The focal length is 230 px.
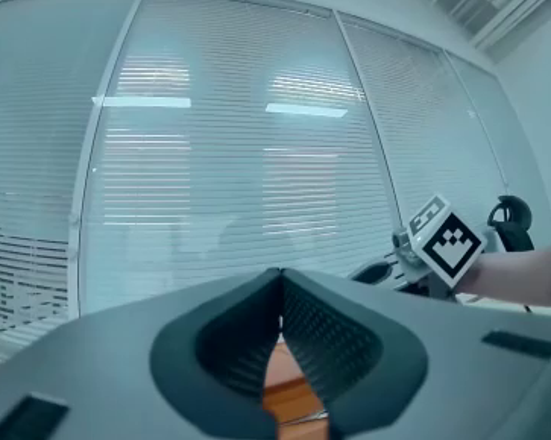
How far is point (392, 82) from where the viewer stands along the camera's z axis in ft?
3.069

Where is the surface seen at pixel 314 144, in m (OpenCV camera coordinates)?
(0.144, -0.266, 0.782)

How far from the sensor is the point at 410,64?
3.319ft

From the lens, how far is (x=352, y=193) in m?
0.796

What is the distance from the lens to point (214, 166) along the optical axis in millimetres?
687

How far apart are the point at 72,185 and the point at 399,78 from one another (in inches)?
58.80

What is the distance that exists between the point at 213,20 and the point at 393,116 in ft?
3.106

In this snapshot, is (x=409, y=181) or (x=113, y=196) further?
(x=409, y=181)

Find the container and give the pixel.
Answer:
[289, 411]

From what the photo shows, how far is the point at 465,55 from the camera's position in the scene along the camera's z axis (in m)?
1.275

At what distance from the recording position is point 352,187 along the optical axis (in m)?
0.799

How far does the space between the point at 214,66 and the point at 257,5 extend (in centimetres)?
50.1

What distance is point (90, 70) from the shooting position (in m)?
0.573

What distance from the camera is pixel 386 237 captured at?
810mm

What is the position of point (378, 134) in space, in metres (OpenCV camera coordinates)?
(0.437, -0.340, 0.855)

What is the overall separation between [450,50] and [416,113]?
3.369 feet

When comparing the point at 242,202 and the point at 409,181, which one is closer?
the point at 242,202

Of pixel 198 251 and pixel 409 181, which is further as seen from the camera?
pixel 409 181
